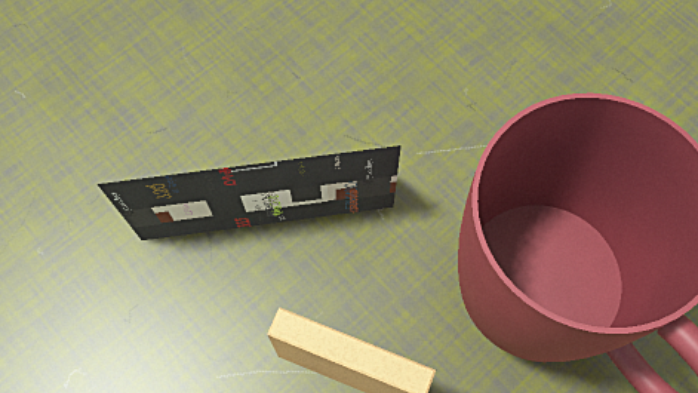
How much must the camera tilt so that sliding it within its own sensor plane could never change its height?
About 22 degrees
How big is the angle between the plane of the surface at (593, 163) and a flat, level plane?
About 86 degrees
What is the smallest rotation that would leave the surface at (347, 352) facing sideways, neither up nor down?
About 90 degrees
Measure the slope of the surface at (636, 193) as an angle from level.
About 86 degrees
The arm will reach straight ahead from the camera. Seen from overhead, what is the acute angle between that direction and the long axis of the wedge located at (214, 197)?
About 83 degrees
